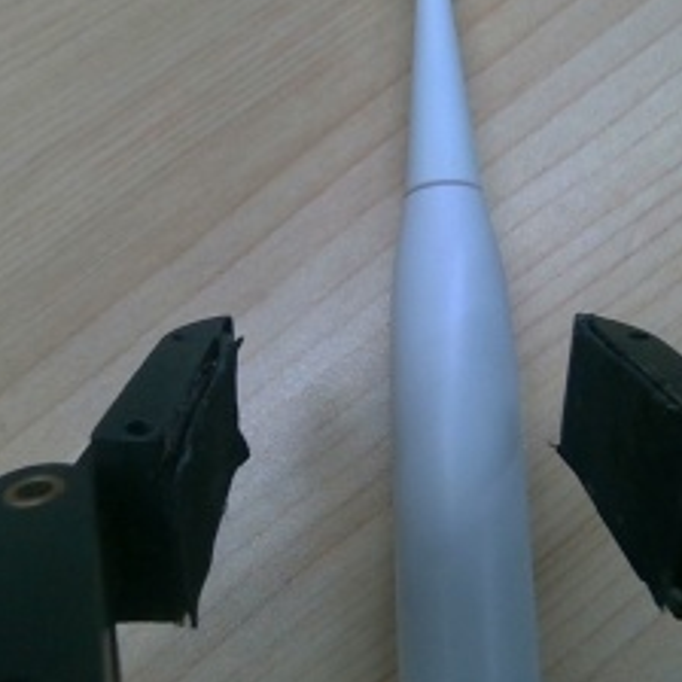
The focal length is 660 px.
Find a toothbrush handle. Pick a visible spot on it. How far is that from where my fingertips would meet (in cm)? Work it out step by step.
Where the fingertips would meet: at (391, 372), depth ≈ 11.4 cm
Toothbrush handle: at (461, 421), depth ≈ 11.9 cm
Ahead = object depth − fingertip depth = 11.9 − 11.4 = 0.5 cm
Right of the fingertips ≈ 1.3 cm
Down from the fingertips ≈ 0.9 cm
Distance = √(ahead² + right² + down²) = √(0.5² + 1.3² + 0.9²) = 1.7 cm
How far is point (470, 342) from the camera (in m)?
0.12
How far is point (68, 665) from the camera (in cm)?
4.8
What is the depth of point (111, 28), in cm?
17.0
